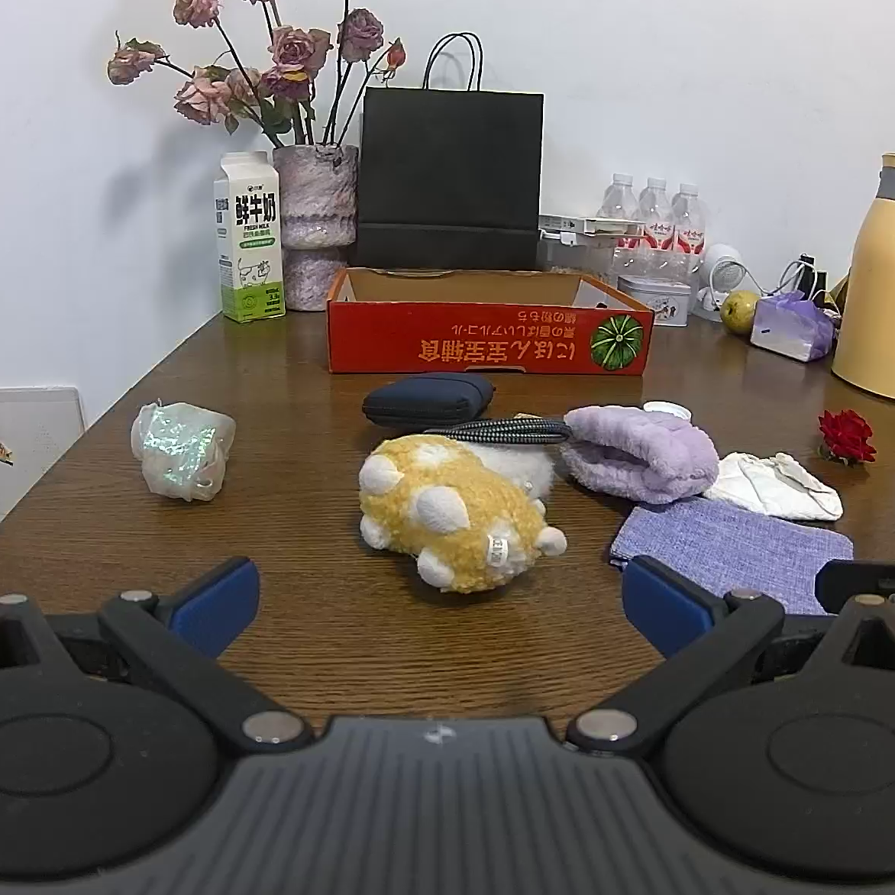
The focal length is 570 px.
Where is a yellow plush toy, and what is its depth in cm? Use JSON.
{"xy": [457, 515], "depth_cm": 22.8}
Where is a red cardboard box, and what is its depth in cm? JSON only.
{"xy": [489, 347], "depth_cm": 54.4}
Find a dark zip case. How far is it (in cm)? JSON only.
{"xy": [430, 399], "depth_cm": 36.1}
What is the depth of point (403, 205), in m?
0.75
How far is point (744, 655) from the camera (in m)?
0.07
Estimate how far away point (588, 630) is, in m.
0.24
